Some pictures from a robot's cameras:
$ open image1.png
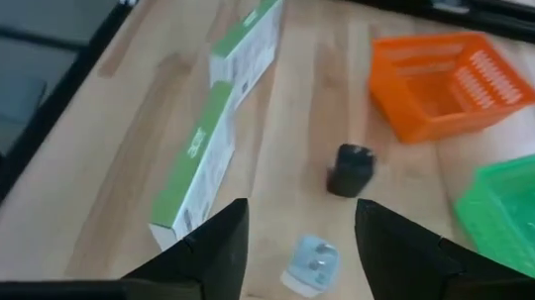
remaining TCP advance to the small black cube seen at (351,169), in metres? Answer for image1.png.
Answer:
Approx. 0.156 metres
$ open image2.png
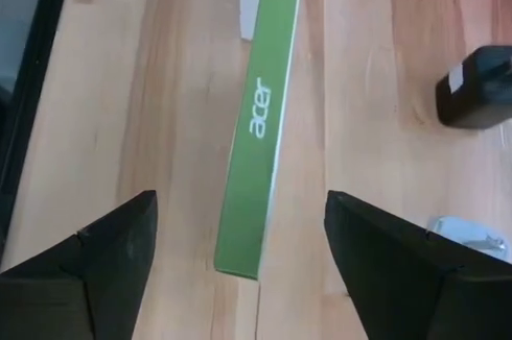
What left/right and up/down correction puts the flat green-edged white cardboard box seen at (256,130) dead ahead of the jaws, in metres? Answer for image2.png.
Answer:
0.004 metres right, 0.020 metres up
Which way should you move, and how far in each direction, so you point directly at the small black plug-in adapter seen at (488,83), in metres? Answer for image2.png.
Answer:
0.124 metres right, 0.028 metres up
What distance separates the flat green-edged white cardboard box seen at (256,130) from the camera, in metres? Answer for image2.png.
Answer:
Approx. 0.121 metres
